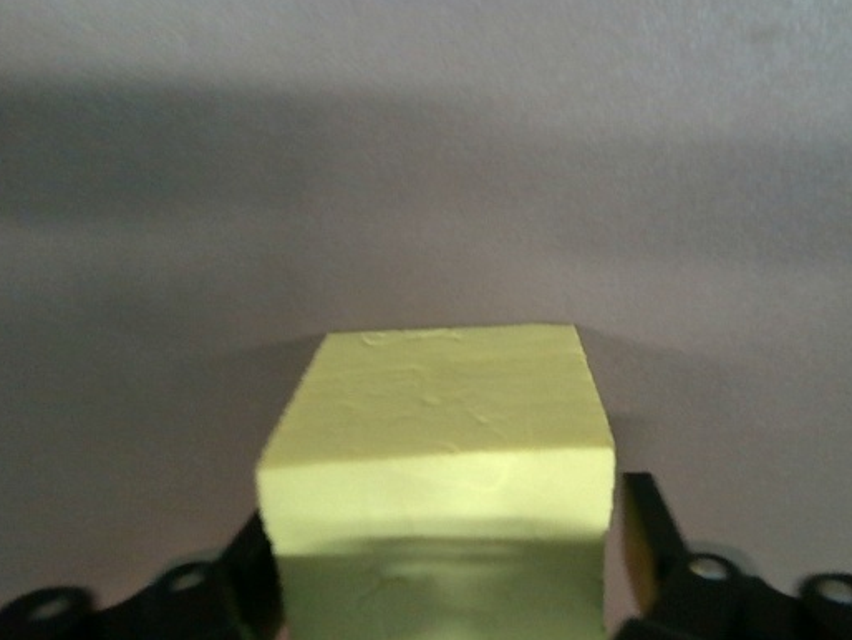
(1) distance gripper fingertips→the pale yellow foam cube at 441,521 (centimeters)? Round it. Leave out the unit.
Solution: 5
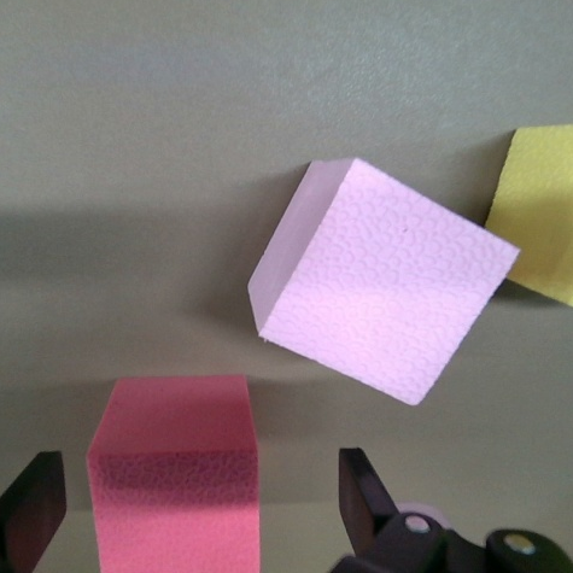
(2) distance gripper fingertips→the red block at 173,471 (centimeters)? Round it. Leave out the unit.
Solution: 1
